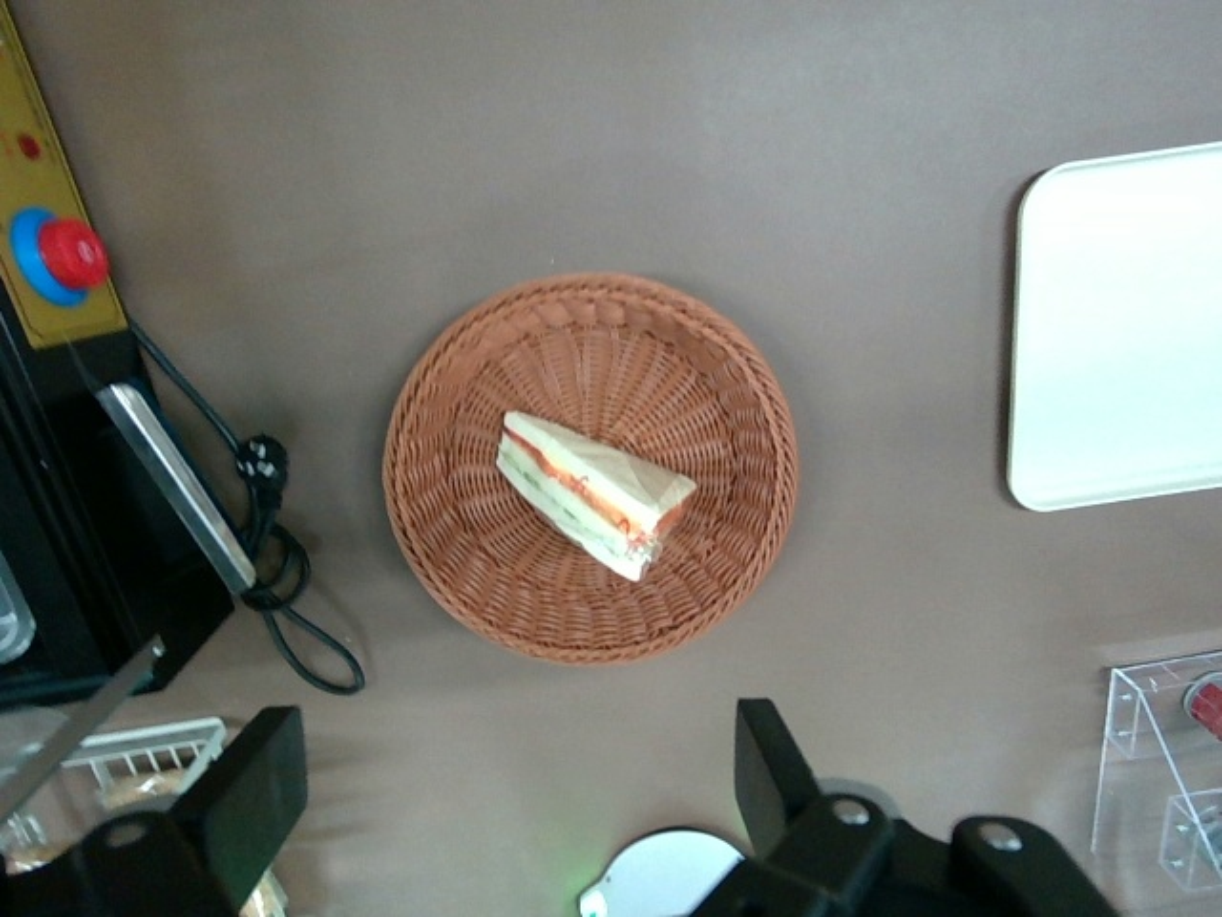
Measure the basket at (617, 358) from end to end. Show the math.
Actual size ~ 29.1 cm
Endpoints: (384, 469), (797, 469)
Size in pixels = 797 - 384 = 413 px
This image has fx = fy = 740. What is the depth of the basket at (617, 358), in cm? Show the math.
Depth = focal length * actual size / size in pixels = 740 * 29.1 / 413 = 52.1 cm
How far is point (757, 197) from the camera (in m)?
0.520
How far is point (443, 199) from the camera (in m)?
0.511
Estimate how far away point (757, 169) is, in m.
0.514
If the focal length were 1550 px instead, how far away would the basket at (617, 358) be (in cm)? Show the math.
Depth = focal length * actual size / size in pixels = 1550 * 29.1 / 413 = 109.2 cm
